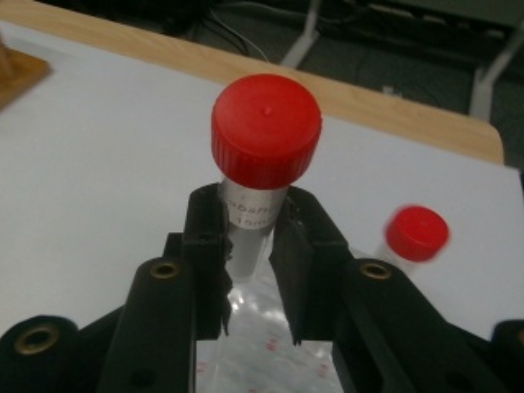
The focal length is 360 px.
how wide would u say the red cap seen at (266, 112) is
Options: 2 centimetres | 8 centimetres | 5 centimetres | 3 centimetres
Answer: 2 centimetres
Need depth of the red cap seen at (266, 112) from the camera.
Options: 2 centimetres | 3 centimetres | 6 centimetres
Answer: 6 centimetres
